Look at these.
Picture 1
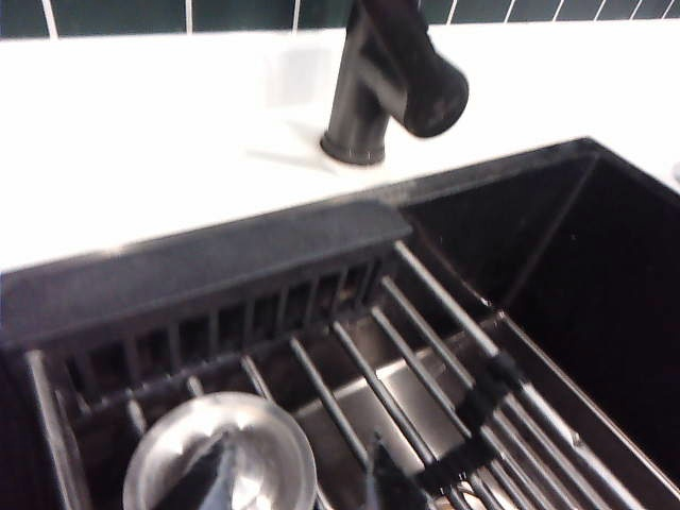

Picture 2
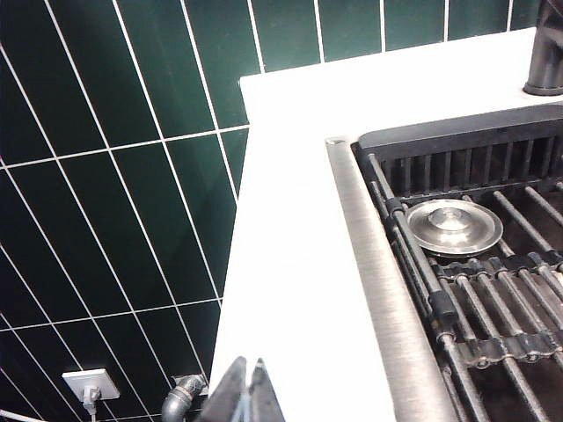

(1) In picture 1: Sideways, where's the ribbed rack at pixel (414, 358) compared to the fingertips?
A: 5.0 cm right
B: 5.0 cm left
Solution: A
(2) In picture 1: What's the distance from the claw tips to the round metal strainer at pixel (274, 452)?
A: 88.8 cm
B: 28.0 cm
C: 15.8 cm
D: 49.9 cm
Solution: C
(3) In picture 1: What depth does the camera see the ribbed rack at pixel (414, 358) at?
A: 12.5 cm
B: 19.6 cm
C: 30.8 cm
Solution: C
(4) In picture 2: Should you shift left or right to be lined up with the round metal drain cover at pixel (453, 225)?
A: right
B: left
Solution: A
